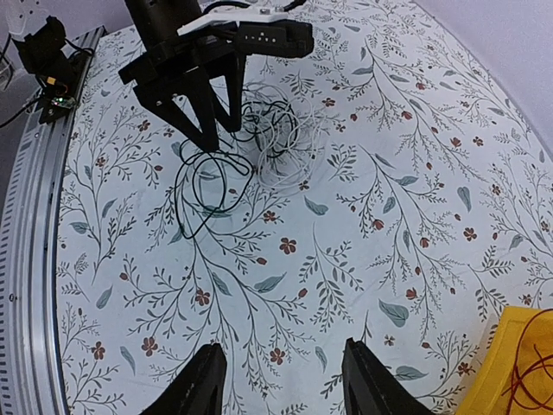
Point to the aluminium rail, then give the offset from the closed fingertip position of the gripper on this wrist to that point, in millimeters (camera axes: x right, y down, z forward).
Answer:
[34, 233], offset (-325, -16, 207)

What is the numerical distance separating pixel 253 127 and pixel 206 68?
0.376 ft

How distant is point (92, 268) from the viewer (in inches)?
10.98

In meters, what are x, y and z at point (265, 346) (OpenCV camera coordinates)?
(-0.010, 0.124, 0.242)

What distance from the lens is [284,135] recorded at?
1.119 feet

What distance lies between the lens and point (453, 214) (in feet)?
0.94

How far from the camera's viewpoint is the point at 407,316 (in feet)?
0.80

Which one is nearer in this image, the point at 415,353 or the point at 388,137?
the point at 415,353

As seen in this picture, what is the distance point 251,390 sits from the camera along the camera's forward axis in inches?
8.83

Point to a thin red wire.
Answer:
(520, 379)

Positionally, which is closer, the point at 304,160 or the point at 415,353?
the point at 415,353

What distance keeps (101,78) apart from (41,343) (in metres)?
0.43

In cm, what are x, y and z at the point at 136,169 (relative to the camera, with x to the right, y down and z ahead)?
(-17.4, -4.6, 33.3)

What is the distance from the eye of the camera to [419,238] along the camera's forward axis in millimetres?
277

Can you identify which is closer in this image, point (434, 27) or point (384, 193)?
point (384, 193)

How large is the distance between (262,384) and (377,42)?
506 millimetres

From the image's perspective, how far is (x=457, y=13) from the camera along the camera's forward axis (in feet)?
1.42

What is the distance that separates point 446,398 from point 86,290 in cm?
38.3

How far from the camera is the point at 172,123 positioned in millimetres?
235
